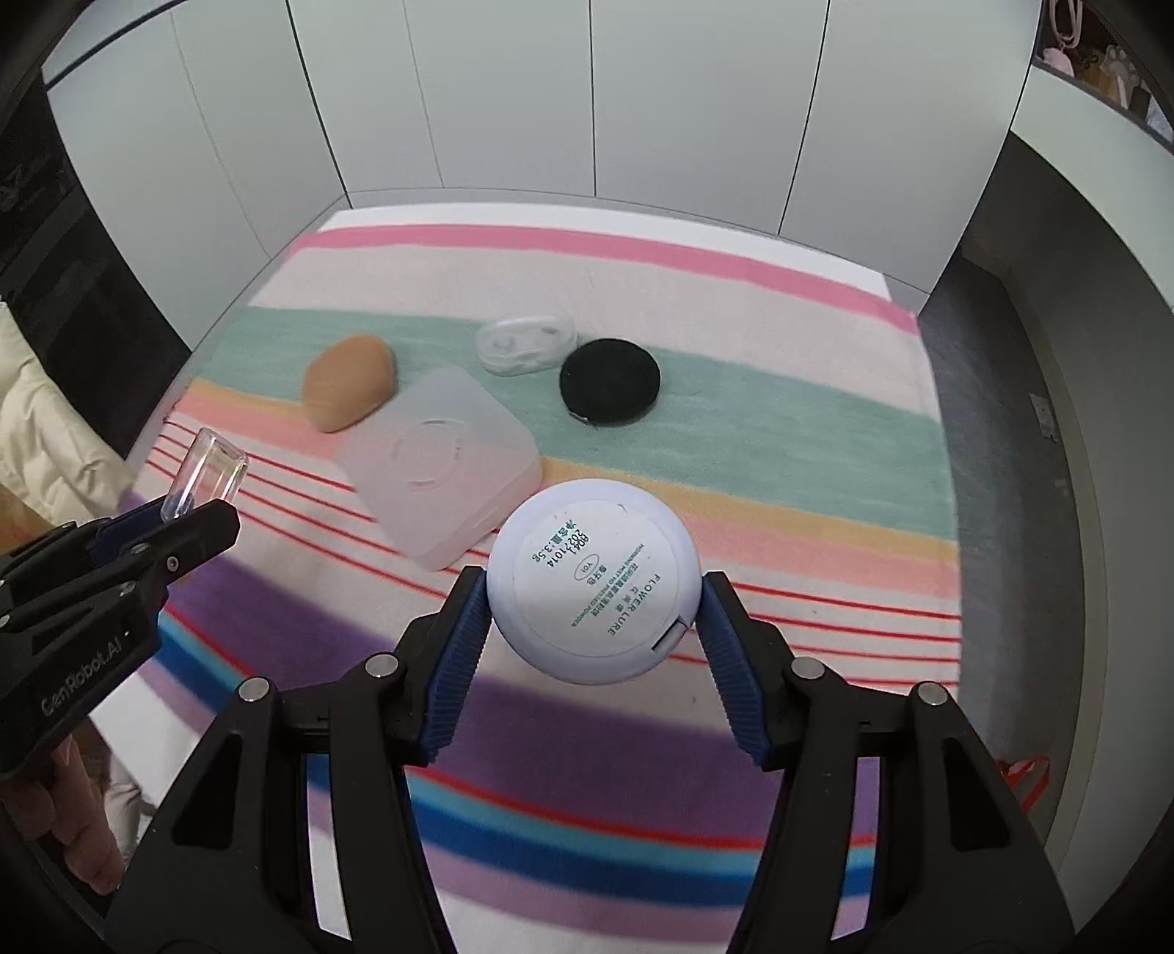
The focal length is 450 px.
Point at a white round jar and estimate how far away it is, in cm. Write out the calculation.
Location: (593, 577)
Opposite edges: (487, 581), (701, 581)
Apparent size = 701 - 487 = 214 px
Real size ~ 5.5 cm
Distance = focal length * real size / apparent size = 450 * 5.5 / 214 = 11.6 cm
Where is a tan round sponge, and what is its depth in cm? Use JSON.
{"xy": [348, 382], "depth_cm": 23.7}
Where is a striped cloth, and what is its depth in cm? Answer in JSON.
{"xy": [580, 816], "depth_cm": 14.4}
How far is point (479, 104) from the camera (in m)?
0.846
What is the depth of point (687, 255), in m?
0.304
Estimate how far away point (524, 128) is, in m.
0.889
